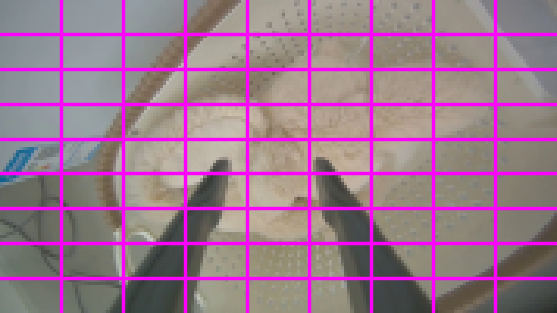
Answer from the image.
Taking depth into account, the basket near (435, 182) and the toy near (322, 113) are 142 mm apart.
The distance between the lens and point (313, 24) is 179 mm.
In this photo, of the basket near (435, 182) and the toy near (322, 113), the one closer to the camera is the toy.
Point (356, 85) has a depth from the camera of 151 mm.
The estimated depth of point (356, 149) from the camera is 153 mm.
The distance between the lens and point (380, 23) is 174 mm.
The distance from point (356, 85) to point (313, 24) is 72 mm.
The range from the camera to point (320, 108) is 152 mm.
